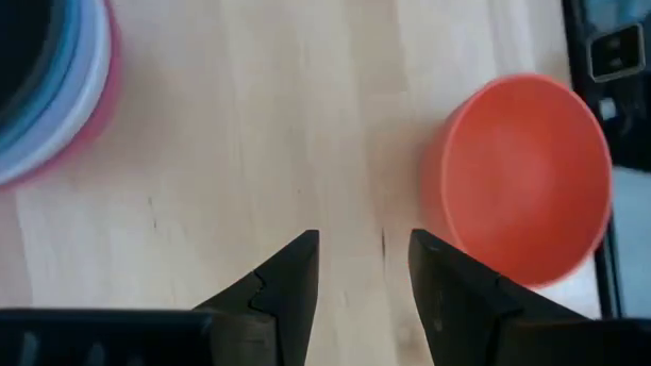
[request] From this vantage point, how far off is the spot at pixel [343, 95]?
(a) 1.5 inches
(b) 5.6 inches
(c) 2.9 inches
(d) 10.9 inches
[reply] (d) 10.9 inches
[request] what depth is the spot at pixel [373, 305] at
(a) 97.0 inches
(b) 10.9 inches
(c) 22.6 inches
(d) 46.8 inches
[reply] (b) 10.9 inches
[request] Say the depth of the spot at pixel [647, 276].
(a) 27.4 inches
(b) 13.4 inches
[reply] (b) 13.4 inches
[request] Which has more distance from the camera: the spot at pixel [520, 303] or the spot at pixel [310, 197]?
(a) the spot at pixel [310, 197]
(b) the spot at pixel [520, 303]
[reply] (a) the spot at pixel [310, 197]
